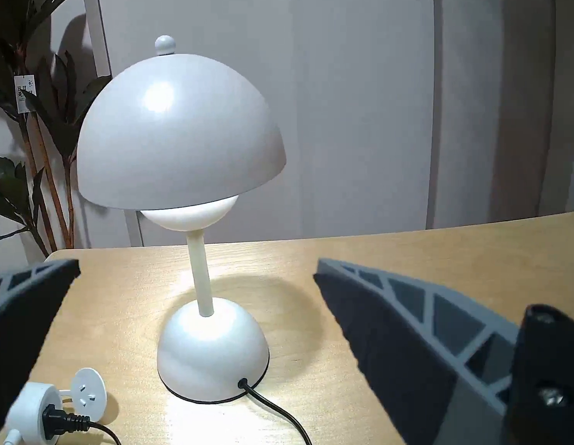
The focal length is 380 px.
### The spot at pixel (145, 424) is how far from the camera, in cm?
33.8

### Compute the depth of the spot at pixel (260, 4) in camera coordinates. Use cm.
145.7

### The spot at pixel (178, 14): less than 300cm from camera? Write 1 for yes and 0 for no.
1

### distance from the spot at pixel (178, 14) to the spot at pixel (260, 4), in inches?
13.9

